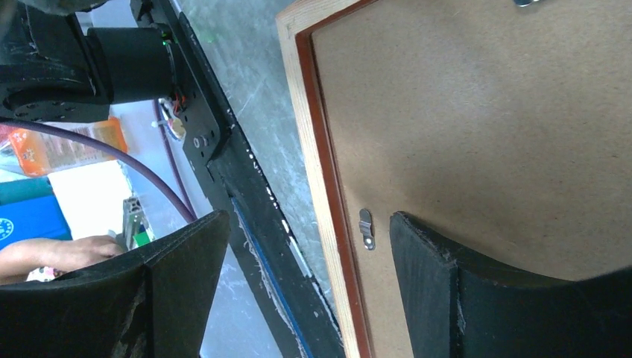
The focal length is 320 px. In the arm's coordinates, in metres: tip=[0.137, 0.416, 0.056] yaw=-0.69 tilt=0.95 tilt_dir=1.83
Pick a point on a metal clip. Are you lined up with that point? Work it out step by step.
Metal clip: at (365, 214)
Going straight down, the gripper lands at: (358, 197)
Error right in the image ~ 0.005 m
Error up in the image ~ -0.008 m
Image right, in the arm's axes = (cos(yaw), sin(yaw)) = (cos(-0.69), sin(-0.69)) = (0.771, -0.637)
Image up, in the arm's axes = (-sin(yaw), cos(yaw)) = (0.637, 0.771)
Move = error right * image right + error up * image up = 0.005 * (0.771, -0.637) + (-0.008) * (0.637, 0.771) = (-0.001, -0.009) m
New position = tip + move = (0.137, 0.416) + (-0.001, -0.009) = (0.136, 0.407) m
Length of the move = sqrt((-0.001)**2 + (-0.009)**2) = 0.009 m
Lined up (within 0.02 m)? 0.009 < 0.02, so yes
